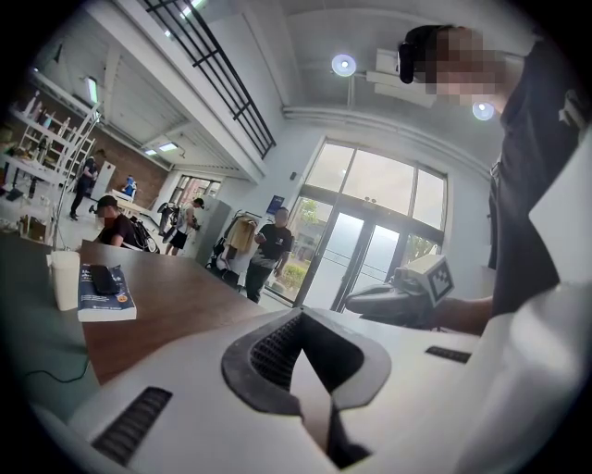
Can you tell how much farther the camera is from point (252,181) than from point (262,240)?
Looks like 1.41 m.
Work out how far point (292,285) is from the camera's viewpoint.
3.04 m.
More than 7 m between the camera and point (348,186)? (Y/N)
N.
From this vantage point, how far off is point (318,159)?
3.43 m.
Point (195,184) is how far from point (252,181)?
~3.06 m
